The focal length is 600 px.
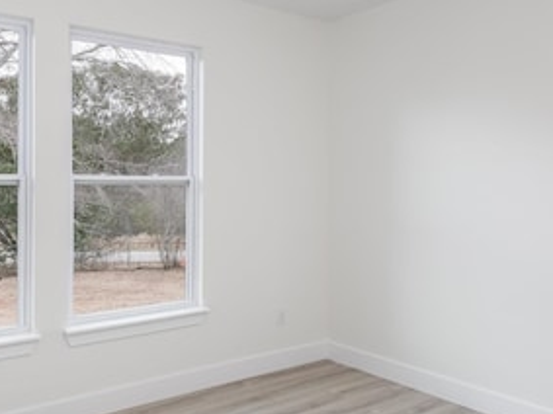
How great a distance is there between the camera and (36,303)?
3382 millimetres

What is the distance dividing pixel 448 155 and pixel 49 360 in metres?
2.69

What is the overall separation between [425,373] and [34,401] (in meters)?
2.40

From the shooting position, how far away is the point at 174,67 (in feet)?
13.2

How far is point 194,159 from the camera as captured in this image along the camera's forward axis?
4.09m

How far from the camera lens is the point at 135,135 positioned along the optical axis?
3.85 meters

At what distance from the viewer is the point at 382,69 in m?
4.28

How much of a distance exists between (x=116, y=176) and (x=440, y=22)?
2.27 meters

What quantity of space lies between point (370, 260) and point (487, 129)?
1.30m

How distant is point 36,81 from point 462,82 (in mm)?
2510

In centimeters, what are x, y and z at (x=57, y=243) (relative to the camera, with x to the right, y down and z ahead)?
(-124, 21, 346)

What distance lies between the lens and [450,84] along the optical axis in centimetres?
382

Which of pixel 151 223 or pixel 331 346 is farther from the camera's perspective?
pixel 331 346

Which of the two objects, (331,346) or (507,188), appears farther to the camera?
(331,346)

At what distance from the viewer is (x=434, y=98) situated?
3922 mm

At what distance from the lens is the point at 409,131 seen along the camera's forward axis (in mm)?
4093

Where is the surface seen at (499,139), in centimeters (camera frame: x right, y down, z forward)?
(132, -40, 354)

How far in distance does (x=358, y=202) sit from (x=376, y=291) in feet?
2.21

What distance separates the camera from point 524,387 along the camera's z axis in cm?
341

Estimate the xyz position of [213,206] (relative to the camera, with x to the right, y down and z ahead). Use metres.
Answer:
(-0.42, 0.00, 4.10)
